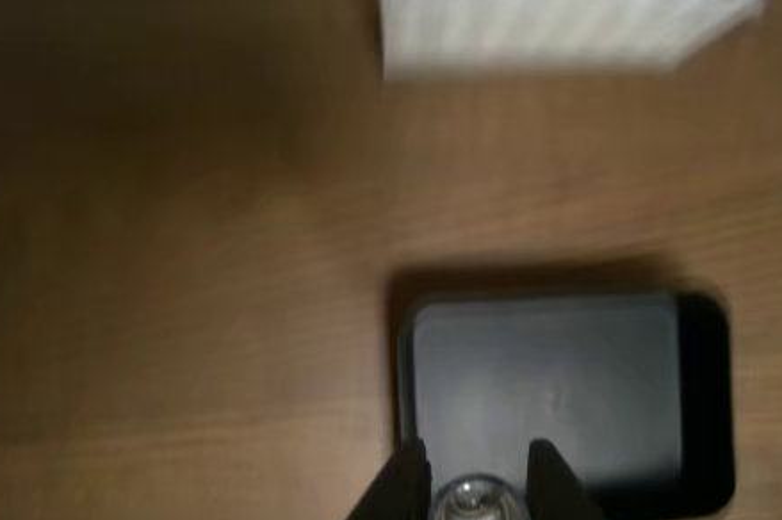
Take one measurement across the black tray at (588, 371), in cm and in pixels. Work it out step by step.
Physical span ≈ 18.6 cm
Opposite edges: (398, 412), (730, 405)
Span in pixels = sqrt((730 - 398)^2 + (412 - 405)^2) = 332 px
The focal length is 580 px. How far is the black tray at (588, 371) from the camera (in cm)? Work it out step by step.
Depth = focal length * physical span / span in pixels = 580 * 18.6 / 332 = 32.5 cm
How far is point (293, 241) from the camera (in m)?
0.323
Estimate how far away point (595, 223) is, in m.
0.352
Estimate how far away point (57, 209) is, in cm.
30.1
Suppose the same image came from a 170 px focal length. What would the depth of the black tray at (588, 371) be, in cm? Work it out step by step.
Depth = focal length * physical span / span in pixels = 170 * 18.6 / 332 = 9.5 cm
